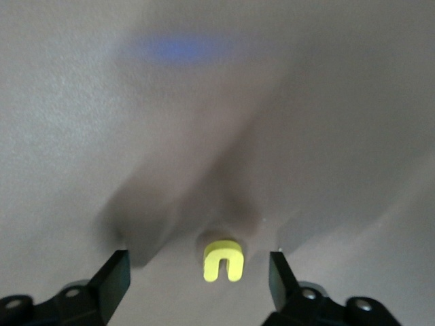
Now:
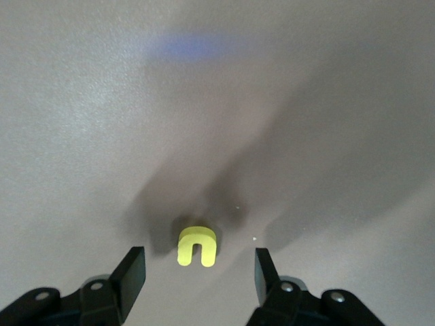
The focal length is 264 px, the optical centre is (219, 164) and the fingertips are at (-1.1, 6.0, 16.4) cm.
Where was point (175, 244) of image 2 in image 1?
[199, 260]
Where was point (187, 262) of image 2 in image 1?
[214, 278]
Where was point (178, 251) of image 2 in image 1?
[204, 267]
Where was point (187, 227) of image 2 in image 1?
[212, 242]
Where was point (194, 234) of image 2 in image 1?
[220, 249]
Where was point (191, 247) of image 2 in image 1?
[218, 262]
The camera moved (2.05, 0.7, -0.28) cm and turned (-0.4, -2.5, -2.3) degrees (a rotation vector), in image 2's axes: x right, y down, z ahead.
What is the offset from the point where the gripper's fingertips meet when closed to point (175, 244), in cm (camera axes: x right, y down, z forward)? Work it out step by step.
In image 1: (199, 260)
Lens distortion: small
With the camera's turn undone = (199, 260) rotated by (0.4, 2.5, 2.3) degrees = (207, 257)
Shift in x = 207 - 175 = 32 px
Pixels from centre = 207 - 219 = -12 px
Depth = (focal length * move right - pixels from centre * move ahead) / shift = (264 * 2.05 - (-12) * (-0.28)) / 32 = (541.2 - 3.36) / 32 = 537.84 / 32 = 16.8 cm
Right of the camera = (x - centre x) * depth / focal length = (175 - 219) * 16.8 / 264 = -2.8 cm
Down from the camera = (y - centre y) * depth / focal length = (244 - 164) * 16.8 / 264 = 5.1 cm
Offset = (right, down, depth) - fingertips = (-2.8, 5.1, 16.8) - (-1.1, 6.0, 16.4) = (-1.7, -0.9, 0.4) cm
Between the fingers? maybe
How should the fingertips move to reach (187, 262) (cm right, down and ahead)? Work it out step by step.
In image 1: (214, 278)
Lens distortion: small
With the camera's turn undone = (214, 278) rotated by (0.4, 2.5, 2.3) degrees = (221, 276)
Shift in x = 221 - 187 = 34 px
Pixels from centre = 221 - 219 = 2 px
Depth = (focal length * move right - pixels from centre * move ahead) / shift = (264 * 2.05 - 2 * (-0.28)) / 34 = (541.2 - (-0.56)) / 34 = 541.76 / 34 = 15.9 cm
Right of the camera = (x - centre x) * depth / focal length = (187 - 219) * 15.9 / 264 = -1.9 cm
Down from the camera = (y - centre y) * depth / focal length = (262 - 164) * 15.9 / 264 = 5.9 cm
Offset = (right, down, depth) - fingertips = (-1.9, 5.9, 15.9) - (-1.1, 6.0, 16.4) = (-0.8, -0.1, -0.5) cm
Between the fingers? yes
